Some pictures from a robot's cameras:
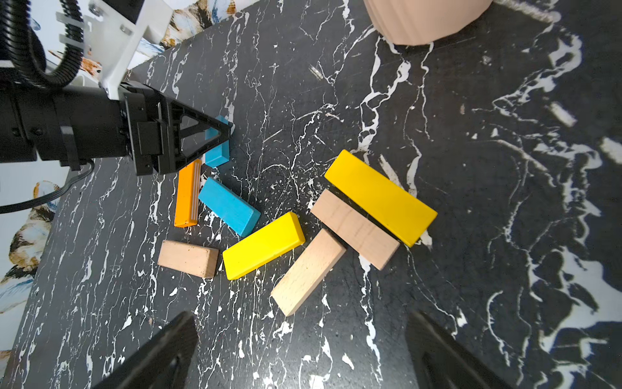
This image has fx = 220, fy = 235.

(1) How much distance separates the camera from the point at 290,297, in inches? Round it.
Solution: ~8 in
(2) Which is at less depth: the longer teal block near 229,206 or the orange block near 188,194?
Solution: the longer teal block
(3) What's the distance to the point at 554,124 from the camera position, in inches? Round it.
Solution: ~6 in
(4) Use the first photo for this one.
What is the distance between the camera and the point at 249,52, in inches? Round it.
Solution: ~13 in
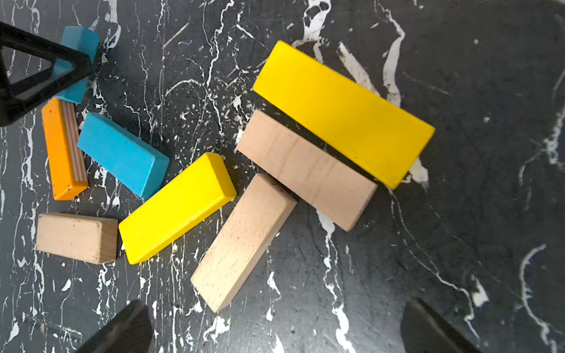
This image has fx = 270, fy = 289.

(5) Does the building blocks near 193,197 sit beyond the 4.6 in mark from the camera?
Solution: yes
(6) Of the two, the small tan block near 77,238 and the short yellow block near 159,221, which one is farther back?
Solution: the small tan block
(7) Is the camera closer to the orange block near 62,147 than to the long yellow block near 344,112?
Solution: no
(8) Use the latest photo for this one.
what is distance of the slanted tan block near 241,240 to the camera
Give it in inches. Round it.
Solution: ~6 in
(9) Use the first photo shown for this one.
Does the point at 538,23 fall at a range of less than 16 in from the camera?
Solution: yes
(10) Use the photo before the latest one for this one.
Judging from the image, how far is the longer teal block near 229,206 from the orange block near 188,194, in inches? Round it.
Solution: ~3 in
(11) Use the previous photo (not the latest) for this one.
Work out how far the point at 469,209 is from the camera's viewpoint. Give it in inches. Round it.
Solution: ~6 in
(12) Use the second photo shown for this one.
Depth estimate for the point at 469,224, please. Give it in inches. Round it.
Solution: ~5 in
